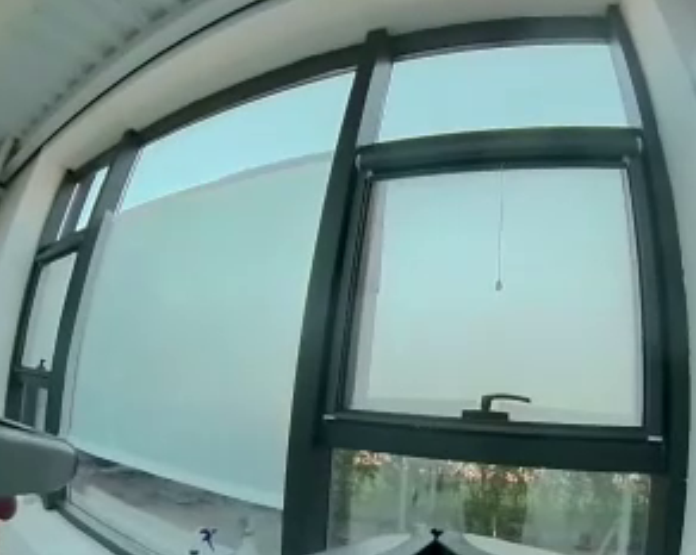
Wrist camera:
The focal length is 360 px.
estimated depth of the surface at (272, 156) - 1.54 m
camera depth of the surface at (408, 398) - 0.91 m
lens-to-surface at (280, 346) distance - 1.13 m
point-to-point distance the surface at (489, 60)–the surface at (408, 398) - 1.29 m
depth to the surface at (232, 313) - 1.28 m
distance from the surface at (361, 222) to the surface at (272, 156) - 0.64 m
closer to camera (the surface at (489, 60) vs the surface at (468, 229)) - The surface at (468, 229)
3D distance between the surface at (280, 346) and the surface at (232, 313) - 0.27 m
